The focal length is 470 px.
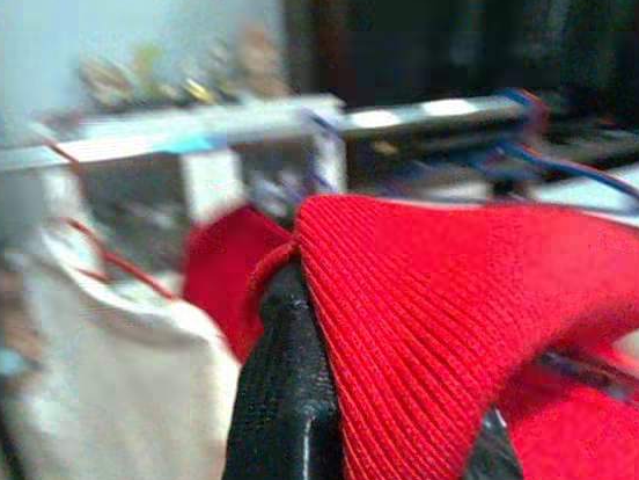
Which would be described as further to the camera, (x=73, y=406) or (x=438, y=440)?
(x=73, y=406)

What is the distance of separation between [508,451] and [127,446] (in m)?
0.56

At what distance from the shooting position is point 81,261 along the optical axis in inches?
17.35

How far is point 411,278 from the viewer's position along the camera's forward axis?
6.6 centimetres

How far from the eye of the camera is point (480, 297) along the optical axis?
0.06 metres

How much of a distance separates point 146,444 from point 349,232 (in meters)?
0.53

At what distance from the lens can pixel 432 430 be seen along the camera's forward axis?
5.3 cm

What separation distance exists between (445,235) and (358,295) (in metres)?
0.02

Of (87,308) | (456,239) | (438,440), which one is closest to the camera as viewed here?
(438,440)

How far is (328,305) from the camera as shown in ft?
0.21

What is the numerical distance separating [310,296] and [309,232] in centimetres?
1.2

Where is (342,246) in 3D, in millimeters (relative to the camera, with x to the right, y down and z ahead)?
(3, 1, 72)

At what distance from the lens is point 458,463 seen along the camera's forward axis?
55 mm

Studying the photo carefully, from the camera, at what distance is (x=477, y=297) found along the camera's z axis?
0.204 feet

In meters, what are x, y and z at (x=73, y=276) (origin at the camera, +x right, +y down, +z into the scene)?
(-0.230, 0.034, 0.433)

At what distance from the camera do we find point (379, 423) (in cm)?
5.4

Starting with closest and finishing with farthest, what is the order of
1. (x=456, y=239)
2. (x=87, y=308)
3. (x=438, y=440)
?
(x=438, y=440) → (x=456, y=239) → (x=87, y=308)

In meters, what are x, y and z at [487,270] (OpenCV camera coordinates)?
(0.024, 0.004, 0.067)

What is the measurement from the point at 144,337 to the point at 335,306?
416 mm

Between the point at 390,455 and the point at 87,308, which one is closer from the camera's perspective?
the point at 390,455

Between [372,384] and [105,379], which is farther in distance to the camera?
[105,379]

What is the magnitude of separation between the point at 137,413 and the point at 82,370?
0.07m

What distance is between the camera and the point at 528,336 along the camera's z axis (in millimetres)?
62
